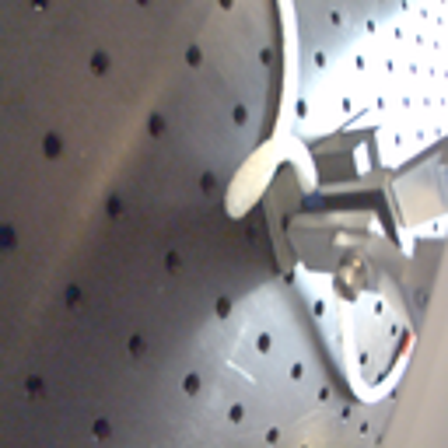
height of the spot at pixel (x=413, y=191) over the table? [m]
The spot at pixel (x=413, y=191) is 0.055 metres above the table.
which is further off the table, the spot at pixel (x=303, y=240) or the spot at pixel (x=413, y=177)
Of the spot at pixel (x=303, y=240) and the spot at pixel (x=413, y=177), the spot at pixel (x=413, y=177) is higher.
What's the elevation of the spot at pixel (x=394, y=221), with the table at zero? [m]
Measured up from the table, the spot at pixel (x=394, y=221) is at 0.047 metres.
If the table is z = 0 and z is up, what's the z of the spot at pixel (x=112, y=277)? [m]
Relative to the table, the height of the spot at pixel (x=112, y=277) is 0.000 metres.
